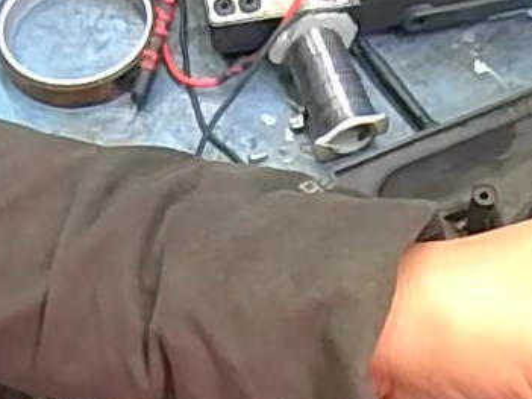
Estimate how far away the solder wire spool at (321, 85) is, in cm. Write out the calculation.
Edge pixels: (300, 18), (364, 149)
Physical size ≈ 7.3 cm
Apparent size = √((364 − 300)² + (149 − 18)²) = 146 px
Focal length ≈ 850 px
Distance from the camera = focal length × physical size ÷ apparent size = 850 × 7.3 ÷ 146 = 42.5 cm
